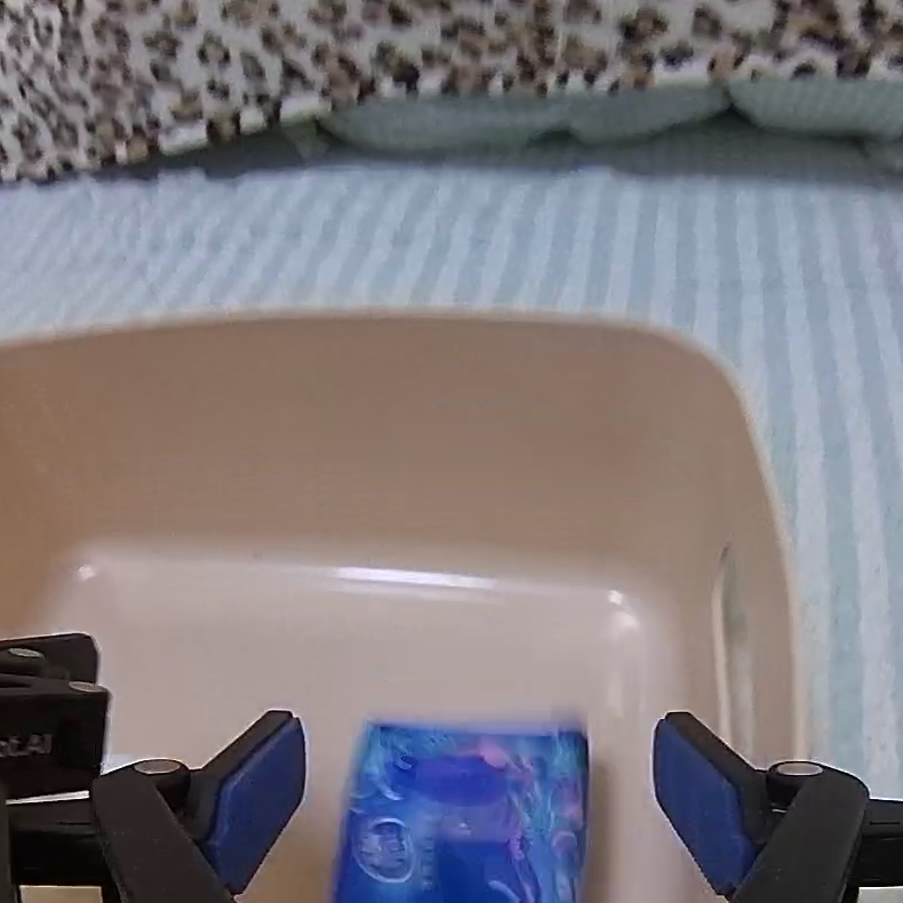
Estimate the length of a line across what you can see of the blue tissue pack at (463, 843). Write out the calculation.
Actual size ≈ 6.9 cm
Opposite edges: (341, 841), (587, 846)
Size in the image = √((587 - 341)² + (846 - 841)²) = 246 px
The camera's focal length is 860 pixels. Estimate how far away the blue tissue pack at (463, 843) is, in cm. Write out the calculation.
Depth = focal length · actual size / size in the image = 860 · 6.9 / 246 = 24.1 cm
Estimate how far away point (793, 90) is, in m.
0.519
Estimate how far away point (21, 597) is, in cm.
32.8
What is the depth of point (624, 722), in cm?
29.1
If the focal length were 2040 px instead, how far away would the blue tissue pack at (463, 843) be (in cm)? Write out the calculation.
Depth = focal length · actual size / size in the image = 2040 · 6.9 / 246 = 57.2 cm
